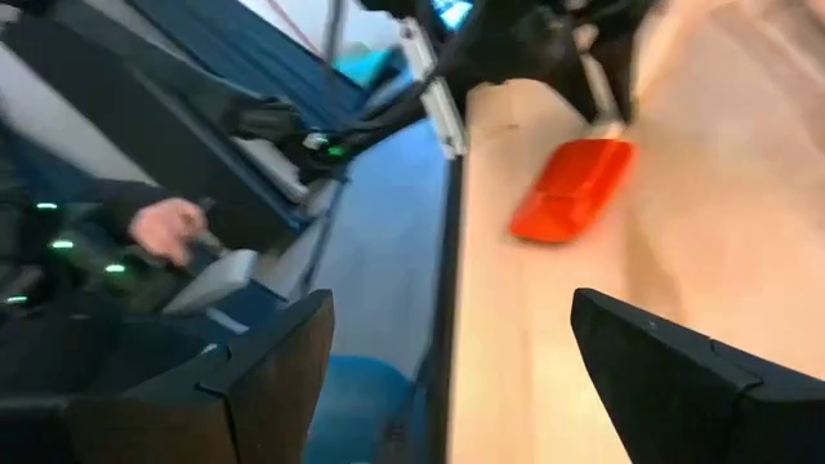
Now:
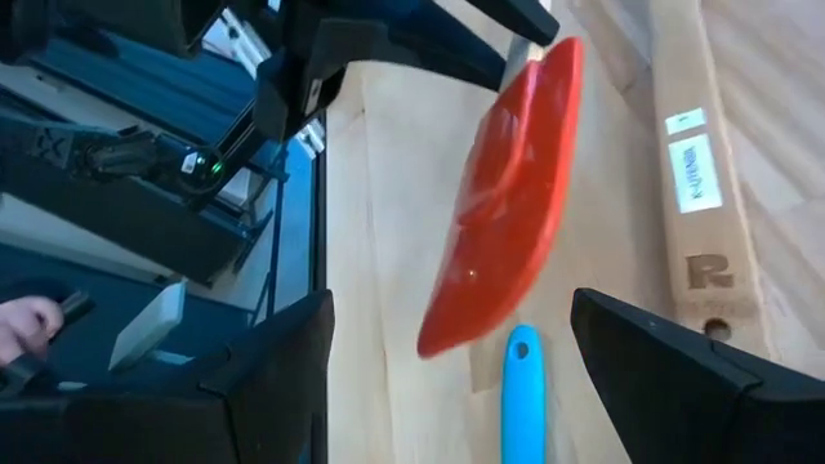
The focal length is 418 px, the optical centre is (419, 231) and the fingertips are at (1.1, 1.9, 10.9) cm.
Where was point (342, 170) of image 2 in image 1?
[484, 173]
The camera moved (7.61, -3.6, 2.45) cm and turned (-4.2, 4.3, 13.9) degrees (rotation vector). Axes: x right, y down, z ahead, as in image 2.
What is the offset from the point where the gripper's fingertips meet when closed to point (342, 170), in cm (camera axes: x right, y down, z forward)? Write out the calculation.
Match in image 1: (484, 173)
Lens distortion: small
Corrected for the turn = (484, 173) rotated by (4.2, -4.3, -13.9) degrees = (434, 132)
Disparity in x = 434 − 342 = 92 px
Pixels from centre = 434 − 419 = 15 px
Depth = (focal length × move right − pixels from centre × move ahead) ÷ disparity = (418 × 7.61 − 15 × 2.45) ÷ 92 = (3180.98 − 36.75) ÷ 92 = 3144.23 ÷ 92 = 34.2 cm
Right of the camera = (x − centre x) × depth ÷ focal length = (342 − 419) × 34.2 ÷ 418 = -6.3 cm
Down from the camera = (y − centre y) × depth ÷ focal length = (170 − 231) × 34.2 ÷ 418 = -5.0 cm
From the fingertips = (right, down, depth) − fingertips = (-6.3, -5.0, 34.2) − (1.1, 1.9, 10.9) = (-7.4, -6.9, 23.3) cm
Between the fingers? no
